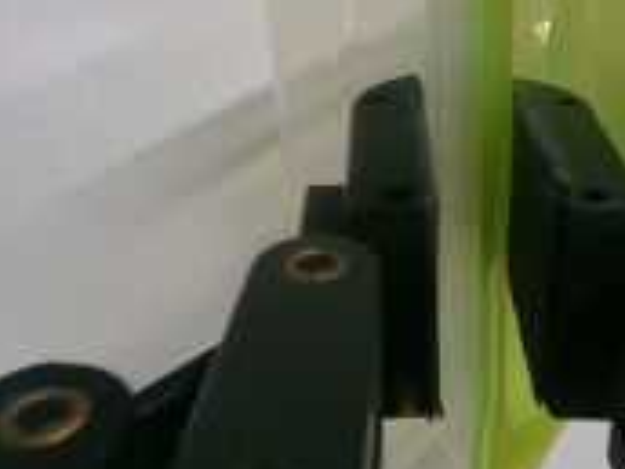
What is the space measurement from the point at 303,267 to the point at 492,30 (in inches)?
1.56

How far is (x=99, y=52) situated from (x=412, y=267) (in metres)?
0.109

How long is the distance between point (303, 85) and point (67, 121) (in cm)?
5.0

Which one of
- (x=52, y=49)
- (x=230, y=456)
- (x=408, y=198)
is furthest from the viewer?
(x=52, y=49)

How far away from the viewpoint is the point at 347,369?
64mm

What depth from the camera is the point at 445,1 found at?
97 mm

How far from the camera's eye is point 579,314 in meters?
0.083

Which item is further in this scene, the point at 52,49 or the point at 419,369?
the point at 52,49

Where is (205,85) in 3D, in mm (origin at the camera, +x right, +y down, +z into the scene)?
(-23, -33, 178)

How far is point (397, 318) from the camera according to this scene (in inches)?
3.39

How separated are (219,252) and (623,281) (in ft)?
0.326

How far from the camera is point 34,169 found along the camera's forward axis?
0.154m

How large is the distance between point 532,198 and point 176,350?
0.280ft

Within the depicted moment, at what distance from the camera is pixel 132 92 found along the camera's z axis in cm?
16.9

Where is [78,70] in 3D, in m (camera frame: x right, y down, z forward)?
(-0.047, -0.034, 0.165)

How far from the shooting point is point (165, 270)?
159 millimetres

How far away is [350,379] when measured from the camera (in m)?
0.063

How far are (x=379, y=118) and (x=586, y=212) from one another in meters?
0.033

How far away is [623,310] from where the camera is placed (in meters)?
0.082

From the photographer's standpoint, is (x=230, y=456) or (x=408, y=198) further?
(x=408, y=198)

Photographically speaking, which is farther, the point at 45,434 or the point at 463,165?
the point at 463,165

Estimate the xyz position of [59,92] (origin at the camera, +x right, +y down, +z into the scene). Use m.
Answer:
(-0.049, -0.028, 0.162)

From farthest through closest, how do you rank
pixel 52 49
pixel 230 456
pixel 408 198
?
1. pixel 52 49
2. pixel 408 198
3. pixel 230 456
